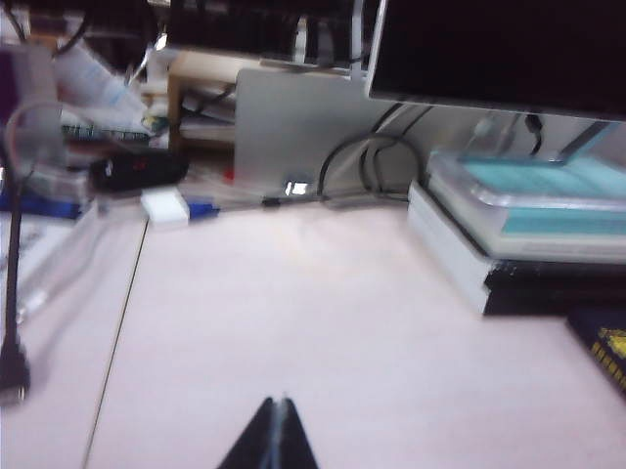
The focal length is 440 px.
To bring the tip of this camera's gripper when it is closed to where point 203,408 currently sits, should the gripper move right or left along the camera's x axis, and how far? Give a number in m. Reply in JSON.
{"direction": "left", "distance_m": 0.069}

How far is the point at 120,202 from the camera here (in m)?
0.52

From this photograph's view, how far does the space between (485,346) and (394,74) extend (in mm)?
250

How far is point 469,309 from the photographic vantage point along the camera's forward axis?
0.43 metres

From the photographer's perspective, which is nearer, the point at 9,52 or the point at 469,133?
the point at 9,52

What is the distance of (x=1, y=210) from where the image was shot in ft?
1.42

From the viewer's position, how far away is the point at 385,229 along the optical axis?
559 millimetres

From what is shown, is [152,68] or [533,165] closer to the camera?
[533,165]

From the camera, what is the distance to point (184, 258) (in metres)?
0.45

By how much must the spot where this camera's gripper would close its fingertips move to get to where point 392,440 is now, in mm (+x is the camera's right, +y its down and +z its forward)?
(56, 97, 199)

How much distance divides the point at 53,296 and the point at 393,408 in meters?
0.29

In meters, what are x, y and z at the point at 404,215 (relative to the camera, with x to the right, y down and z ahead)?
(0.113, -0.027, 0.600)

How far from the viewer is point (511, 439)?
30.8cm

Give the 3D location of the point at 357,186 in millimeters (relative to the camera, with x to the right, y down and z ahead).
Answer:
(50, -69, 613)

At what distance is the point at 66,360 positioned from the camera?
0.32 metres

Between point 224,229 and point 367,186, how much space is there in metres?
0.21

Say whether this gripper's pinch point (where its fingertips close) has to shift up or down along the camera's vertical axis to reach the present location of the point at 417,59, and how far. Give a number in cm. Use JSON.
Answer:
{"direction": "up", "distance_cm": 19.0}

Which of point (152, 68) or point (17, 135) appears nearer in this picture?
point (17, 135)

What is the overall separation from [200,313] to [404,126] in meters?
0.35

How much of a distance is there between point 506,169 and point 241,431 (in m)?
0.41

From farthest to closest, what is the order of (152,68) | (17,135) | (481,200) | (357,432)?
(152,68) → (17,135) → (481,200) → (357,432)

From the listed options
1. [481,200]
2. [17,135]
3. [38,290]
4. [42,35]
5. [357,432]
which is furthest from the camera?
[42,35]

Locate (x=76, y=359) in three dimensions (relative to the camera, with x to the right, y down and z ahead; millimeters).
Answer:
(-174, 88, 317)

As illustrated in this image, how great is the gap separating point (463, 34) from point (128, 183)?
39.4 centimetres

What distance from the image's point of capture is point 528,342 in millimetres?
403

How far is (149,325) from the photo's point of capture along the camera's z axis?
0.36 m

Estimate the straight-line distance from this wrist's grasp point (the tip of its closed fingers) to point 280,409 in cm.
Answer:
22.5
